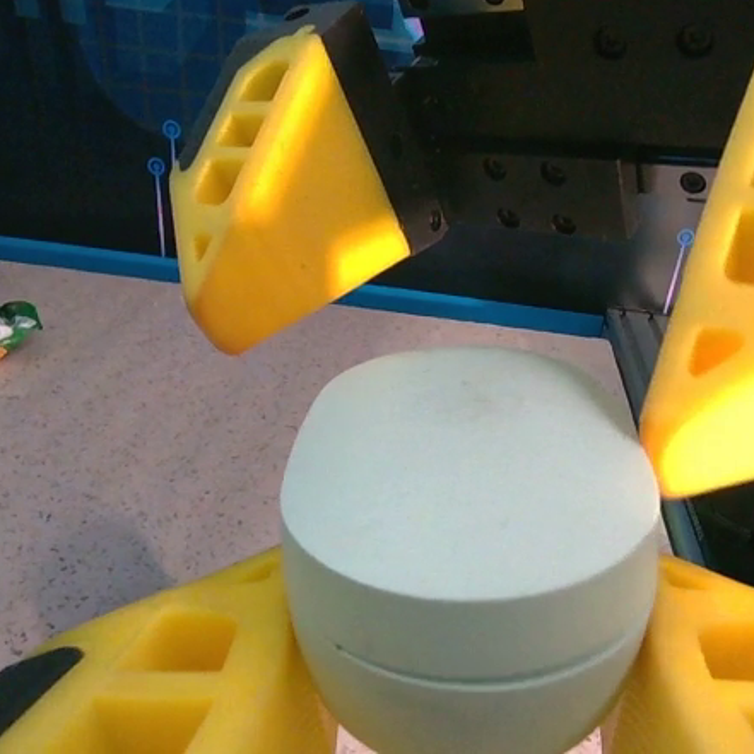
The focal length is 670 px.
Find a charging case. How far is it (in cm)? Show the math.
Position in the image: (471, 496)
Opposite edges: (282, 551), (657, 551)
Span in the image = 657 - 282 = 375 px
Real span: about 3.5 cm
Distance from the camera = focal length * real span / span in the image = 670 * 3.5 / 375 = 6.3 cm
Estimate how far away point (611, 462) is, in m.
0.070
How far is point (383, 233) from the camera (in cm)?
15.9
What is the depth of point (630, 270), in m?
0.690
